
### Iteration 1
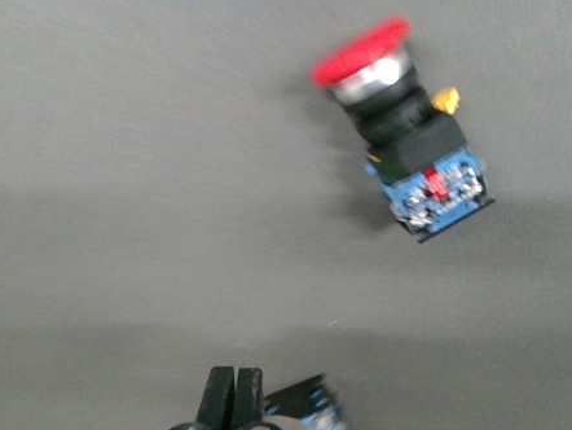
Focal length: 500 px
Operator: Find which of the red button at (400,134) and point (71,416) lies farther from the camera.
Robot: Point (71,416).

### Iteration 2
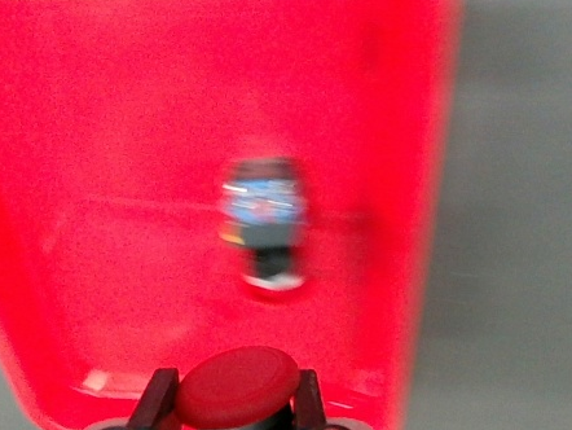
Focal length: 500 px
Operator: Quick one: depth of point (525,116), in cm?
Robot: 25.4 cm.
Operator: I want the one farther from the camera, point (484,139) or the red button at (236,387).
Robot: Point (484,139).
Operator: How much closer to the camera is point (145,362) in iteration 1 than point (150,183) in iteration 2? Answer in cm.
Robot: 5.0 cm.
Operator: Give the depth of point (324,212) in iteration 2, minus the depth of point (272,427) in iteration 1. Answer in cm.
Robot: 16.7 cm.
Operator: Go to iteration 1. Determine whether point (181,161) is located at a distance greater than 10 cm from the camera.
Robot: Yep.
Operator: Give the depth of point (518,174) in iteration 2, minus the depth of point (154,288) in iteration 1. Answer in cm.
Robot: 4.5 cm.
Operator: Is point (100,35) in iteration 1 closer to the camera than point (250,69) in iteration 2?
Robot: Yep.
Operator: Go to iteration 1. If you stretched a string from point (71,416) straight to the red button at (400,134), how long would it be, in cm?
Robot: 20.4 cm.
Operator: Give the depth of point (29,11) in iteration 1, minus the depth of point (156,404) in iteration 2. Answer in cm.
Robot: 6.1 cm.
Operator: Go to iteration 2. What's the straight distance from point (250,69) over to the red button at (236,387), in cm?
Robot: 16.1 cm.
